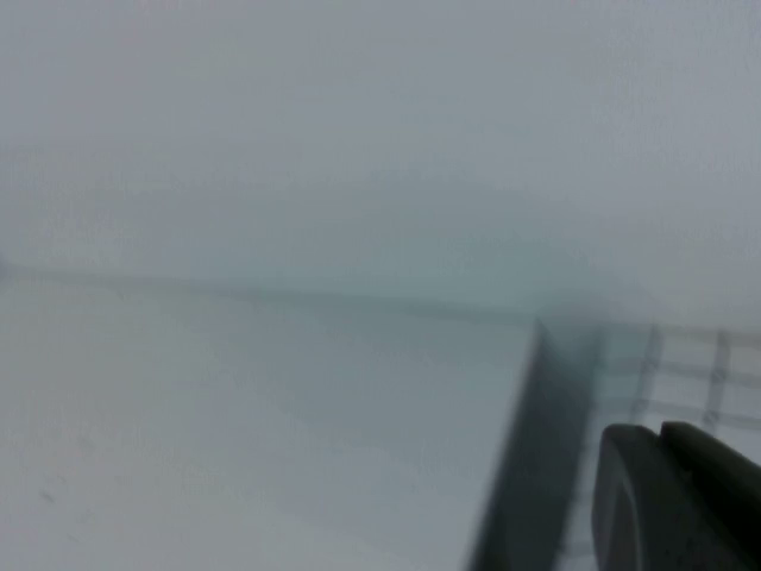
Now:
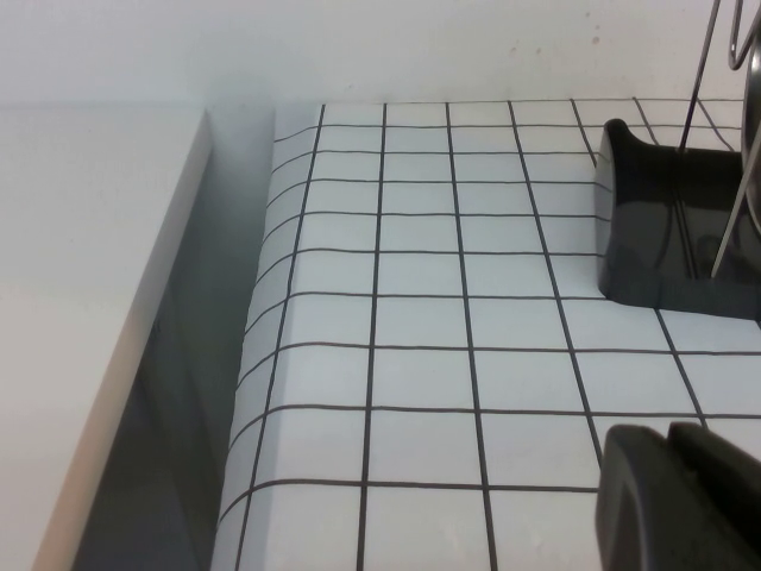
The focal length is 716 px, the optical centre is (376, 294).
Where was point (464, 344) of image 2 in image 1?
out of view
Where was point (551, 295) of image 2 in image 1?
out of view
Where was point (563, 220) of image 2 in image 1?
out of view
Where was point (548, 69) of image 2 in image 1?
out of view
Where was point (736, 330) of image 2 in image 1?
out of view
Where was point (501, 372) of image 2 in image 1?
out of view
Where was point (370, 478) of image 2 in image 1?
out of view
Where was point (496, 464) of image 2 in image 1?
out of view
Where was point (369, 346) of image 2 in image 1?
out of view
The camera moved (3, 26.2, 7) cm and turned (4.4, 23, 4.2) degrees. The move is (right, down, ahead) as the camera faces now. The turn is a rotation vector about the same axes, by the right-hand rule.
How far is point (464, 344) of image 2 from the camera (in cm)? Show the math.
In image 1: out of view, so can't triangulate
Depth ≈ 37.3 cm
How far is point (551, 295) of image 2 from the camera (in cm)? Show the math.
In image 1: out of view, so can't triangulate
Depth ≈ 40.0 cm
